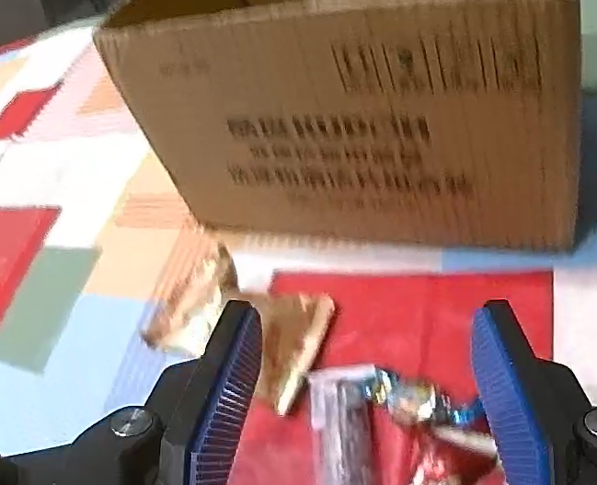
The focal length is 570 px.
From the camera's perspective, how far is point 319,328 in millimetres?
294

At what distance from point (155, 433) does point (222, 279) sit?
0.21 meters

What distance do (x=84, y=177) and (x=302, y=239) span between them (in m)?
0.24

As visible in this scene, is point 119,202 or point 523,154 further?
point 119,202

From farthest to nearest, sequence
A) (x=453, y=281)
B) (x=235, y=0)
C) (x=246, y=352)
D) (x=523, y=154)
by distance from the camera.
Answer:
(x=235, y=0) → (x=453, y=281) → (x=523, y=154) → (x=246, y=352)

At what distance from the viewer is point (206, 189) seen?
334mm

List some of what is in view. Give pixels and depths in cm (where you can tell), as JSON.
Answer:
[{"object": "clear wrapped bar", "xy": [350, 476]}, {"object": "open cardboard box", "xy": [368, 98], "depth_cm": 23.1}]

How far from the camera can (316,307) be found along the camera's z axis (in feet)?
0.99

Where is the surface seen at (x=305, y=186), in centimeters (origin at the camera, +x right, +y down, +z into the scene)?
(0.4, -2.9, 29.7)

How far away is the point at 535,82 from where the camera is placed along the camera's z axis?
193mm

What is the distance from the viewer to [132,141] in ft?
1.59

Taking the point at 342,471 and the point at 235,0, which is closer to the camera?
the point at 342,471

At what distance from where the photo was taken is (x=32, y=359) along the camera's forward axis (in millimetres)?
355

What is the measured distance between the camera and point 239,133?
28.1 cm

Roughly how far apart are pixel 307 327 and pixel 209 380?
0.670 ft

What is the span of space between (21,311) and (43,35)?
56.7 centimetres

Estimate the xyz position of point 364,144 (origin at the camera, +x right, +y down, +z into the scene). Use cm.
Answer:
(3.0, -4.5, 25.4)

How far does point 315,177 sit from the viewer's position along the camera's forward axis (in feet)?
0.94
